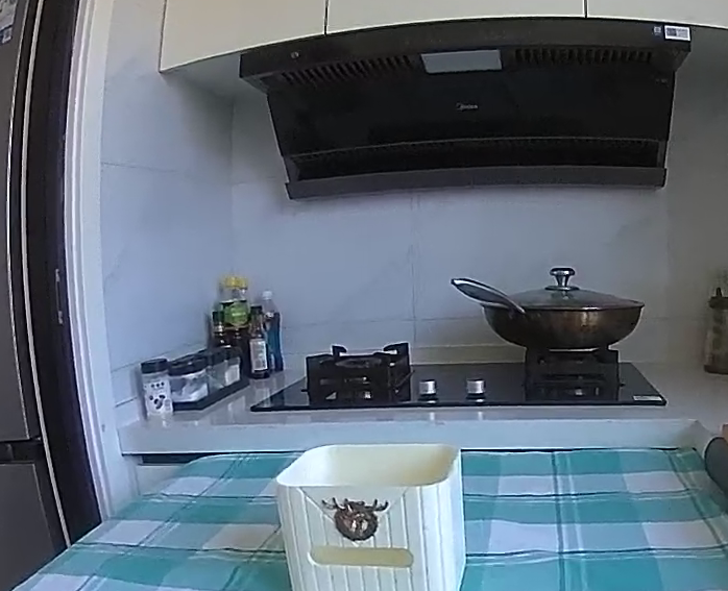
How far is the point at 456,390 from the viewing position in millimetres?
1194

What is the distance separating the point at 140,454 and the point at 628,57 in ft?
3.937

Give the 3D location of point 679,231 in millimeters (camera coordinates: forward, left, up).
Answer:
(1398, -728, 181)

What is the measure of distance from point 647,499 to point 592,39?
2.796 ft

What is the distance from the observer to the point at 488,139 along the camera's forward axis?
1.380m

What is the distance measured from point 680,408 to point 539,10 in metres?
0.780

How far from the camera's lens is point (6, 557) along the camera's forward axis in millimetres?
1193

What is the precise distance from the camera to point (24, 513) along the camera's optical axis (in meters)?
1.160

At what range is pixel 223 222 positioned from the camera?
1.626 m

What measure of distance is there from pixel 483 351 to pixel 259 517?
0.858m

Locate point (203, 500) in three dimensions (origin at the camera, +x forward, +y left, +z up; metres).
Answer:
(0.878, 0.240, -0.279)

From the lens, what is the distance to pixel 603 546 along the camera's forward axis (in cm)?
60.5

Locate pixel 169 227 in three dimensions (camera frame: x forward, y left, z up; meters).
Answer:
(1.380, 0.432, 0.166)

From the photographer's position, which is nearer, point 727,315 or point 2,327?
point 2,327

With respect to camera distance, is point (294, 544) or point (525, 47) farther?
point (525, 47)

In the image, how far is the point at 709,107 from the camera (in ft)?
4.487

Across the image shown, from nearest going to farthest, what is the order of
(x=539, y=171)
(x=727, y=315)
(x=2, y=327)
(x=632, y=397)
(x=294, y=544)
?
(x=294, y=544), (x=632, y=397), (x=2, y=327), (x=727, y=315), (x=539, y=171)

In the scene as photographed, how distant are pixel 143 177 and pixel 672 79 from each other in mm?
1090

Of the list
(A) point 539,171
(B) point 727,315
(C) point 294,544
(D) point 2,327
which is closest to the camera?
(C) point 294,544

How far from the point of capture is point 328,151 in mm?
1470

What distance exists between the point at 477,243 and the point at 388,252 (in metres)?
0.216

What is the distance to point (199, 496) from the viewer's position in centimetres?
90.1

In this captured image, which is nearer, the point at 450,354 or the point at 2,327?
the point at 2,327
